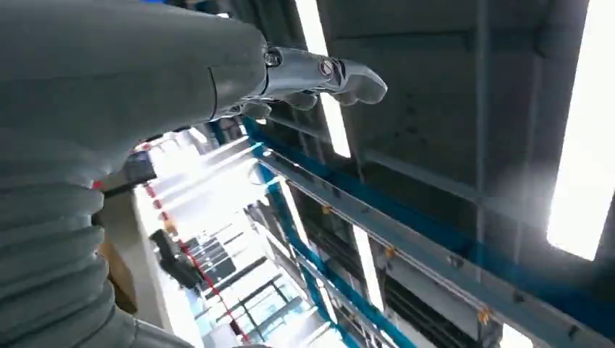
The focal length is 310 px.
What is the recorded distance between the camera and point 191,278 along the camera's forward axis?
2.992 ft

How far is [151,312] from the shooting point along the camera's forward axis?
89.7cm
